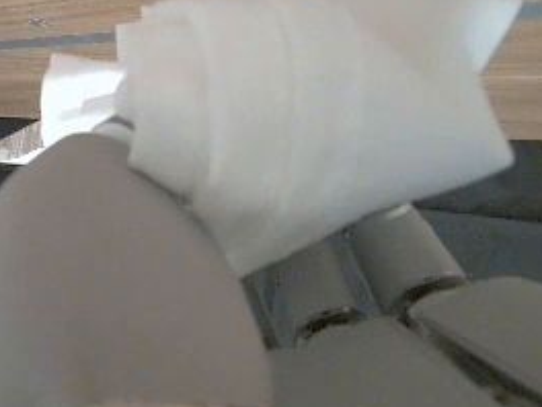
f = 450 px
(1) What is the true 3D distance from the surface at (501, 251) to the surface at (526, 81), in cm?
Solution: The actual distance between the surface at (501, 251) and the surface at (526, 81) is close to 26.4 centimetres.
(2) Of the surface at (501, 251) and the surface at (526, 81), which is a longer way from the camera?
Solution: Given the surface at (501, 251) and the surface at (526, 81), the farther one from the lens is the surface at (501, 251).
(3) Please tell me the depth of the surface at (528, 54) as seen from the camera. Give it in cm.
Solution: The surface at (528, 54) sits 36.6 centimetres from the camera.
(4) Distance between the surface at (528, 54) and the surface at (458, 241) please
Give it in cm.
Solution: The segment joining the surface at (528, 54) and the surface at (458, 241) has a length of 30.4 centimetres.
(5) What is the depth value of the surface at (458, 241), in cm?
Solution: The surface at (458, 241) is at a depth of 63.5 centimetres.
